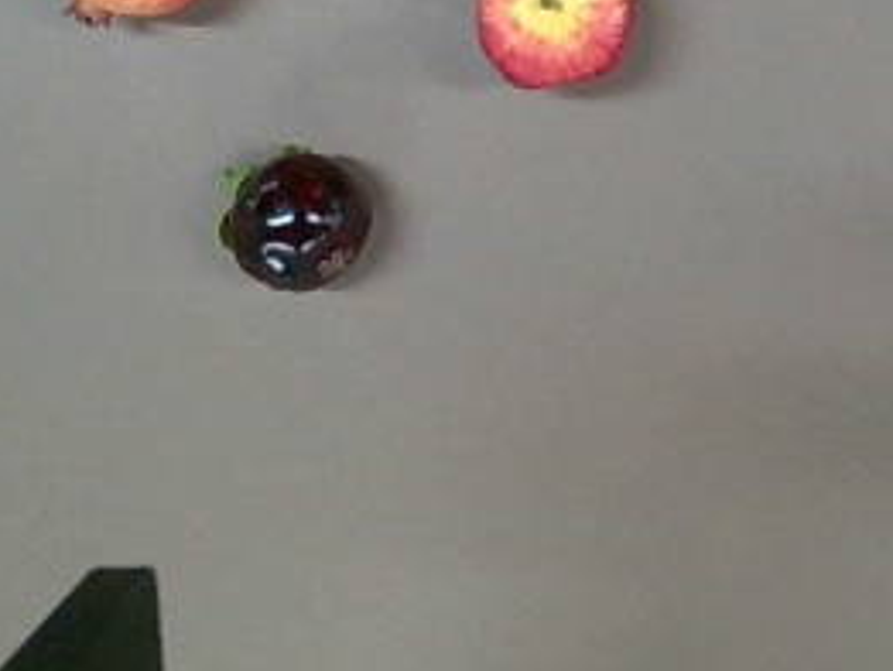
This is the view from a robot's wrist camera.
Would you need to add to the small dark fruit @ x=299, y=210's x-coordinate to reach the centre's x?
Answer:
Yes.
If the small dark fruit @ x=299, y=210 is the target, which direction of camera turn would correct the aim, left or right?
Answer:
Left.
